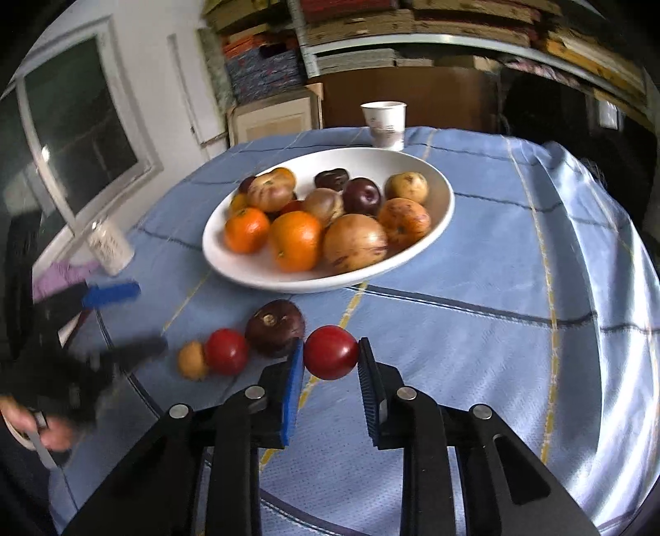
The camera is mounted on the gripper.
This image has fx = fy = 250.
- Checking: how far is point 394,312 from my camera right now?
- Roughly 17.5 centimeters from the viewpoint.
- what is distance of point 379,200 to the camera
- It's roughly 22.4 centimeters from the lens.
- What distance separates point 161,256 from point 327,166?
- roughly 26.7 centimeters
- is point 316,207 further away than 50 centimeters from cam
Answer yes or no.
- no
